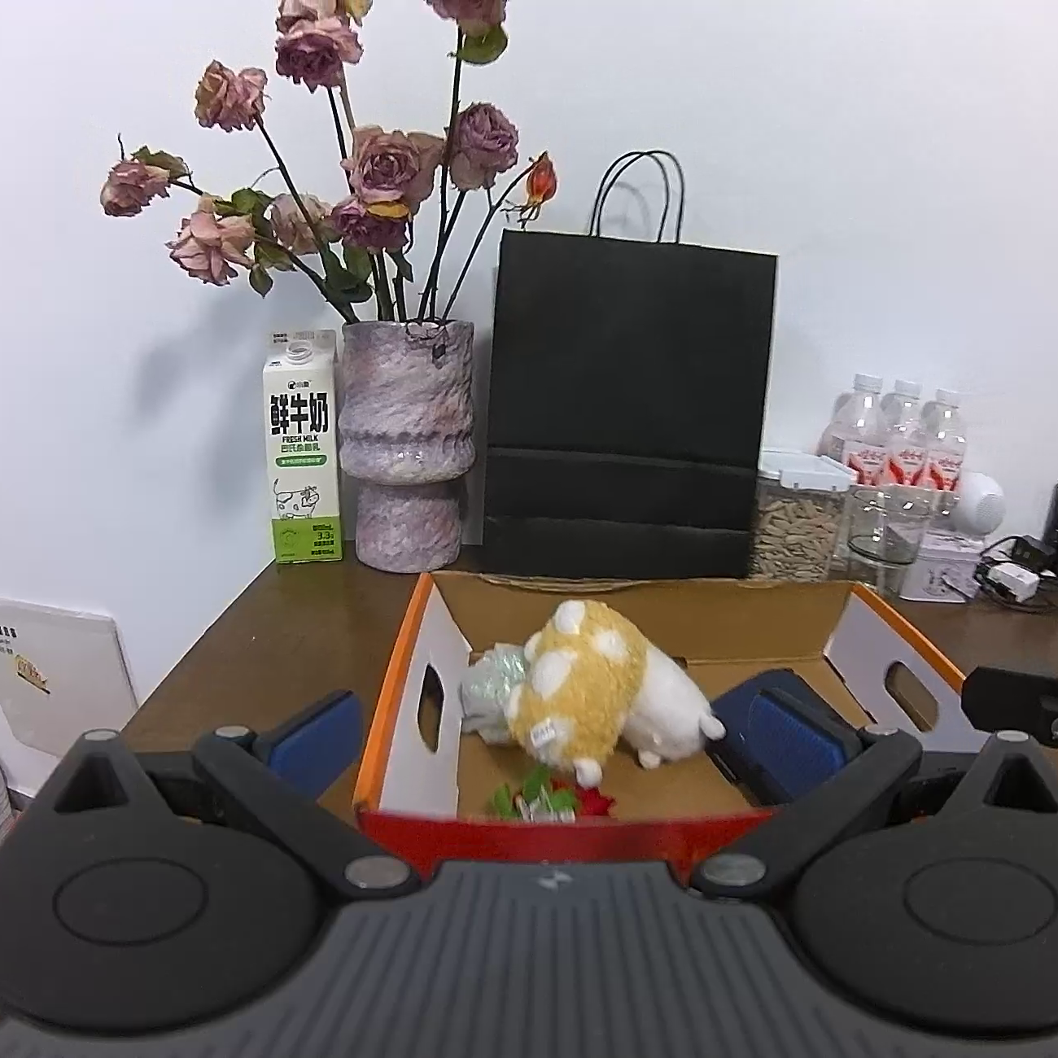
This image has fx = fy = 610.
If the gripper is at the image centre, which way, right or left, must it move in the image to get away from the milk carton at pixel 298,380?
Right
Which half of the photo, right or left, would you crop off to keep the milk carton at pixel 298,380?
Right
